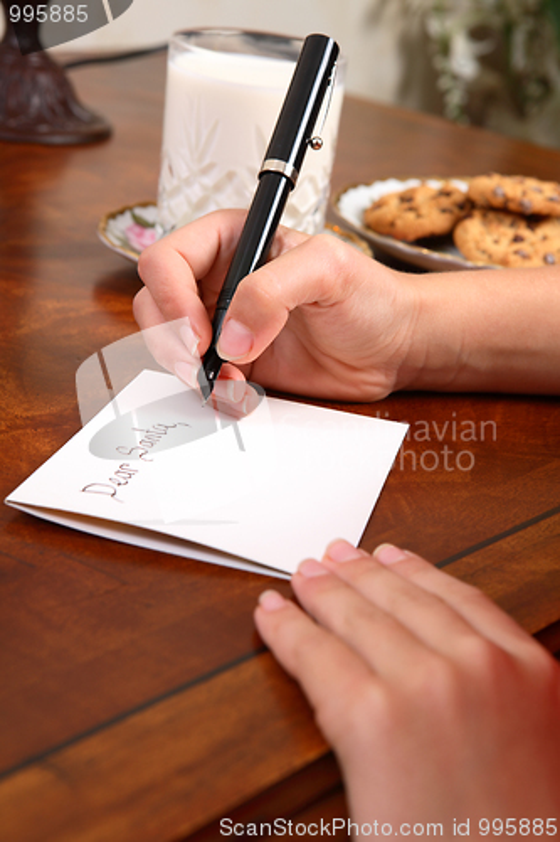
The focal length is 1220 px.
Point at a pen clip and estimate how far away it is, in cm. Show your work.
Location: (325, 113)
Opposite edges: (315, 150), (335, 64)
Size in pixels = sqrt((335 - 315)^2 + (150 - 64)^2) = 88 px
Real size: about 3.6 cm
Distance = focal length * real size / size in pixels = 1220 * 3.6 / 88 = 49.9 cm
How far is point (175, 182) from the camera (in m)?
0.56
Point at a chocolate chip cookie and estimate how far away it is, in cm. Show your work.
Location: (417, 213)
Opposite edges: (364, 221), (470, 202)
Size in pixels = sqrt((470 - 364)^2 + (221 - 202)^2) = 108 px
Real size: about 5.3 cm
Distance = focal length * real size / size in pixels = 1220 * 5.3 / 108 = 59.9 cm
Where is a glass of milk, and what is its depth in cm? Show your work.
Location: (234, 127)
Opposite edges: (224, 29), (244, 207)
Size in pixels = sqrt((244 - 224)^2 + (207 - 29)^2) = 179 px
Real size: about 8.0 cm
Distance = focal length * real size / size in pixels = 1220 * 8.0 / 179 = 54.5 cm
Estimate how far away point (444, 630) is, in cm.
37.1
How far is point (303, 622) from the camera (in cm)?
37.1
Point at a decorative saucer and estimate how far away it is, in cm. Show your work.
Location: (145, 229)
Opposite edges: (98, 229), (367, 243)
Size in pixels = sqrt((367 - 98)^2 + (243 - 229)^2) = 269 px
Real size: about 13.0 cm
Distance = focal length * real size / size in pixels = 1220 * 13.0 / 269 = 59.0 cm
